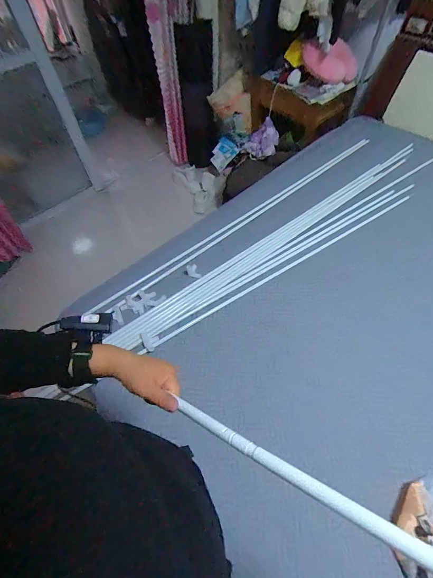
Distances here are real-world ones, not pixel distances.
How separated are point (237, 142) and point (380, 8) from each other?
1013 mm

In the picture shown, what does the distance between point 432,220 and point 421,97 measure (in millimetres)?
794

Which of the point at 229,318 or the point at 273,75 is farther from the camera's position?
the point at 273,75

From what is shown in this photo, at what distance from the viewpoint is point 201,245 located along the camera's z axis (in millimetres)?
1230

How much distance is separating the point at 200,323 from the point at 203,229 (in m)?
0.456

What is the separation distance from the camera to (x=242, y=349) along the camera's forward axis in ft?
3.287

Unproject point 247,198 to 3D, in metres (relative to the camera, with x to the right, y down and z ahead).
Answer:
(0.147, -0.429, 1.402)

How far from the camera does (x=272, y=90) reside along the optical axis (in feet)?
5.909

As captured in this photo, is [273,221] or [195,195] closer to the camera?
[273,221]

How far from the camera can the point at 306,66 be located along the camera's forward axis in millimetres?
1588

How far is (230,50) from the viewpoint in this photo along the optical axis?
1.798 metres

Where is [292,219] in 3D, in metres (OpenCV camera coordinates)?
(0.339, -0.308, 1.308)

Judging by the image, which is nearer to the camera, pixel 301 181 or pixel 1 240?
pixel 301 181

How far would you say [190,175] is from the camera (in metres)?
2.341

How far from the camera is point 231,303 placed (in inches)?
42.93

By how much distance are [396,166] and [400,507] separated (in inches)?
56.90

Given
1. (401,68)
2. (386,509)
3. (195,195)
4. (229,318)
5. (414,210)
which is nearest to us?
(386,509)

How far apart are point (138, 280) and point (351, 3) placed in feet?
5.352

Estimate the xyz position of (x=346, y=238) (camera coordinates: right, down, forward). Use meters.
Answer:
(0.543, -0.211, 1.234)

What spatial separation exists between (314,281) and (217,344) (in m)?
0.439

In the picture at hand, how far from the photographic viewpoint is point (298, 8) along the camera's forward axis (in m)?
1.360

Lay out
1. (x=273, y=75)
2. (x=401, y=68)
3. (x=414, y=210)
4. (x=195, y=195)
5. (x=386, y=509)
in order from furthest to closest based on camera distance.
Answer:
(x=195, y=195)
(x=273, y=75)
(x=401, y=68)
(x=414, y=210)
(x=386, y=509)

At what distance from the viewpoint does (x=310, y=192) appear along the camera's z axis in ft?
4.588
